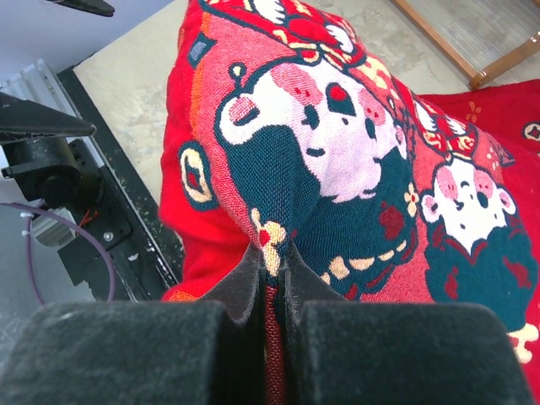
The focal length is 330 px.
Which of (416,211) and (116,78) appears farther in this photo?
(116,78)

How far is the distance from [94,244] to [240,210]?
1.477ft

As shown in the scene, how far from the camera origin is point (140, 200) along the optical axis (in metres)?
0.519

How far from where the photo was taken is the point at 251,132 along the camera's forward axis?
13.5 cm

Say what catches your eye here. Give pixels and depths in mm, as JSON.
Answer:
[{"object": "fabric", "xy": [337, 152], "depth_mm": 148}]

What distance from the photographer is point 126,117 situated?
0.566 m

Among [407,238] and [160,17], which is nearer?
[407,238]

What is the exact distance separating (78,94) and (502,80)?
0.712 m

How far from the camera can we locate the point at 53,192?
1.380 ft

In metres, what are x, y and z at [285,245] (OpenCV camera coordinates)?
(0.004, 0.014, 0.118)

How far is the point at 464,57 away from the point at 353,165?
499 millimetres

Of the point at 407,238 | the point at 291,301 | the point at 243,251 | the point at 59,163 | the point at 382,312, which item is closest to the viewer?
the point at 382,312

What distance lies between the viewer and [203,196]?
150mm

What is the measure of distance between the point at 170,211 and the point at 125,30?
629mm

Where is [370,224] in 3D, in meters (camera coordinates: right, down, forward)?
(0.046, 0.009, 0.161)

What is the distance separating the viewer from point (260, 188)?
4.93 inches

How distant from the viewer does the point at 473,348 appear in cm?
3.1

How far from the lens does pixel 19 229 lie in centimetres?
52.0
